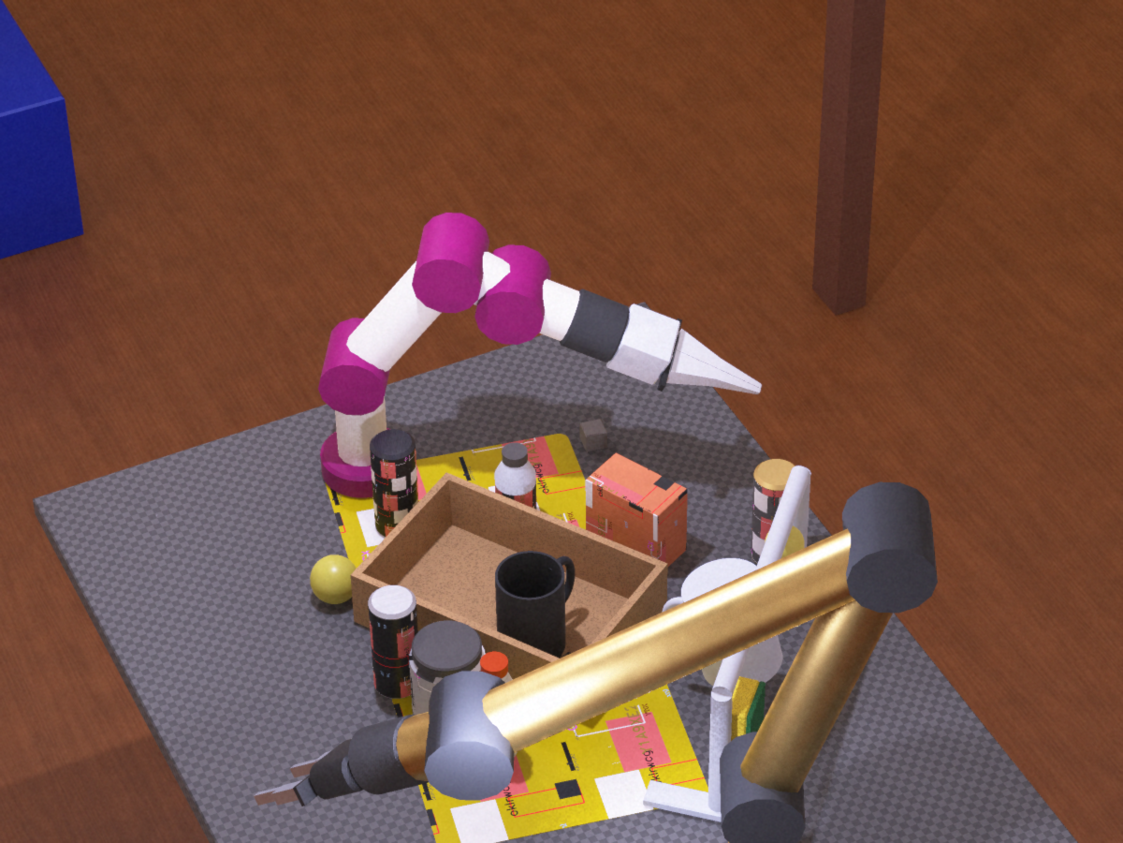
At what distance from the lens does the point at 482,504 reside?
371.6 centimetres

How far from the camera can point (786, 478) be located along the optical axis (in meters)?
3.632

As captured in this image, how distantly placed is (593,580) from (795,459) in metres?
1.206

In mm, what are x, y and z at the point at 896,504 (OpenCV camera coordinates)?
(315, 78, 2988)

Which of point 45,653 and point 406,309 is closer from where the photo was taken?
point 406,309

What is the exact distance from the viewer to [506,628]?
11.695ft

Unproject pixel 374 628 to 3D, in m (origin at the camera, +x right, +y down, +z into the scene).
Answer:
(-0.205, 0.227, 3.495)

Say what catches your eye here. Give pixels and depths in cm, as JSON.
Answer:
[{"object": "mug", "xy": [533, 598], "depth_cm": 352.1}, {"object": "can", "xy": [393, 478], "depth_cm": 368.7}]

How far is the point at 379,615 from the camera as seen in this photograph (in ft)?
11.408

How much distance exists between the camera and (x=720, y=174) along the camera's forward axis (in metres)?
5.380

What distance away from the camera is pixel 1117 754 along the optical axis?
438.5 centimetres

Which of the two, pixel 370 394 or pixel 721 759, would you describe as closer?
pixel 721 759

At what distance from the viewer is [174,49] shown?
18.616 ft

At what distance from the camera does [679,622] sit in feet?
9.857

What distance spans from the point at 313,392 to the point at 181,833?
91.2cm

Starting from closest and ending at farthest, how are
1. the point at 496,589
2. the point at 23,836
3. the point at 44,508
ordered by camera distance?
the point at 496,589
the point at 44,508
the point at 23,836

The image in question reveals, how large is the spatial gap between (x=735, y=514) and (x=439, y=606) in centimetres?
38.0

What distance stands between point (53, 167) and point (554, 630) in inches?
74.96
